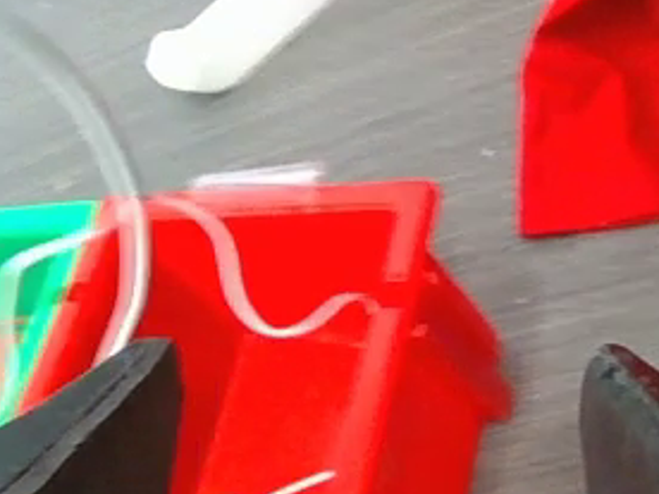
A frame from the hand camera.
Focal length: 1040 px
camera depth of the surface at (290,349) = 36.3 cm.
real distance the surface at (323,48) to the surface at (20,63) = 20.4 cm.
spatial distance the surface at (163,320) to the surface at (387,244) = 9.1 cm.
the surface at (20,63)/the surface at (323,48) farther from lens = The surface at (20,63).
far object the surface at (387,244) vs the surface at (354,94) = The surface at (354,94).
